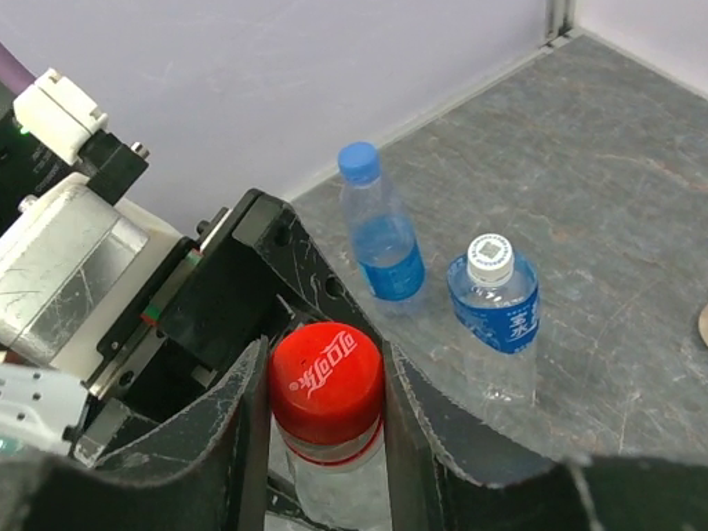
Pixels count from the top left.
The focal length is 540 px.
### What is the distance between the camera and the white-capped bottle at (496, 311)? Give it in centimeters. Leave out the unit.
38.3

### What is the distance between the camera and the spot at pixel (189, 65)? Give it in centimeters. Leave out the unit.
62.4

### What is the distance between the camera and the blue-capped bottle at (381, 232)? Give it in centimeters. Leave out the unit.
48.2

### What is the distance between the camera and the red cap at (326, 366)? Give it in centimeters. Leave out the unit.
13.0

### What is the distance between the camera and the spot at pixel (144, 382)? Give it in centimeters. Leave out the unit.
18.6

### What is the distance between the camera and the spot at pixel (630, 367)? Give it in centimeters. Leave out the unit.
50.7

